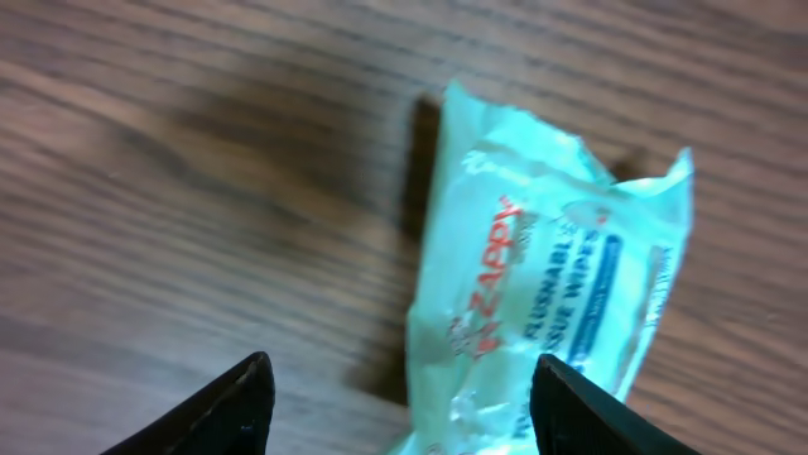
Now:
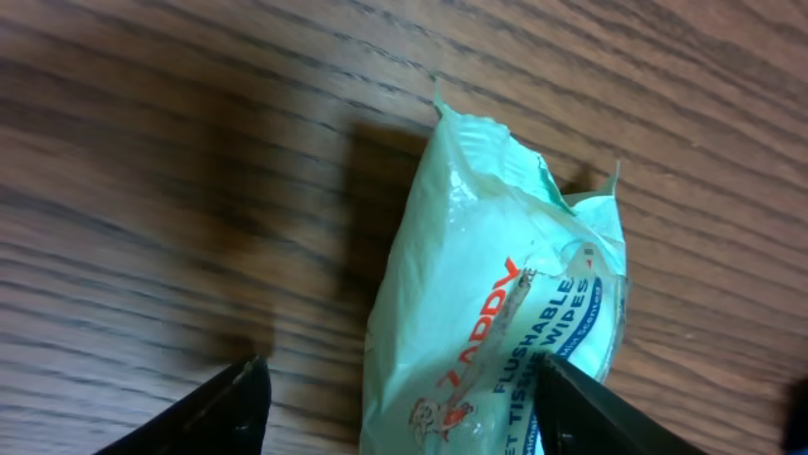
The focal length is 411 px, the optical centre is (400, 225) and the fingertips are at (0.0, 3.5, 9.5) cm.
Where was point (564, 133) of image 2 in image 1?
[629, 126]
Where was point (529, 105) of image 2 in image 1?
[594, 104]
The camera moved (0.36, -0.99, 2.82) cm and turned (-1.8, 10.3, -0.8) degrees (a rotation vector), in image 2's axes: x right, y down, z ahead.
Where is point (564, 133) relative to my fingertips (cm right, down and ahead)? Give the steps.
Match in image 1: (629, 126)
Lens distortion: small
With the camera's turn undone = (629, 126) rotated by (1.8, -10.3, 0.8) degrees = (543, 123)
Disparity in x = 543 − 564 = -21 px
Pixels from centre = 543 − 400 = 143 px
Depth = (focal length × move right − pixels from centre × move ahead) ÷ disparity = (411 × 0.36 − 143 × 2.82) ÷ (-21) = (147.96 − 403.26) ÷ (-21) = -255.3 ÷ (-21) = 12.2 cm
Right of the camera = (x − centre x) × depth ÷ focal length = (564 − 400) × 12.2 ÷ 411 = 4.9 cm
Down from the camera = (y − centre y) × depth ÷ focal length = (133 − 225) × 12.2 ÷ 411 = -2.7 cm
From the fingertips = (right, down, depth) − fingertips = (4.9, -2.7, 12.2) − (0.0, 3.5, 9.5) = (4.9, -6.2, 2.7) cm
Between the fingers? no
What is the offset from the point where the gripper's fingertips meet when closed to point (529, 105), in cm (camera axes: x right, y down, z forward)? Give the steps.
Match in image 1: (594, 104)
Lens distortion: small
With the camera's turn undone = (594, 104) rotated by (1.8, -10.3, 0.8) degrees = (513, 100)
Disparity in x = 513 − 529 = -16 px
Pixels from centre = 513 − 400 = 113 px
Depth = (focal length × move right − pixels from centre × move ahead) ÷ disparity = (411 × 0.36 − 113 × 2.82) ÷ (-16) = (147.96 − 318.66) ÷ (-16) = -170.7 ÷ (-16) = 10.7 cm
Right of the camera = (x − centre x) × depth ÷ focal length = (529 − 400) × 10.7 ÷ 411 = 3.4 cm
Down from the camera = (y − centre y) × depth ÷ focal length = (105 − 225) × 10.7 ÷ 411 = -3.1 cm
From the fingertips = (right, down, depth) − fingertips = (3.4, -3.1, 10.7) − (0.0, 3.5, 9.5) = (3.4, -6.6, 1.2) cm
Between the fingers? no
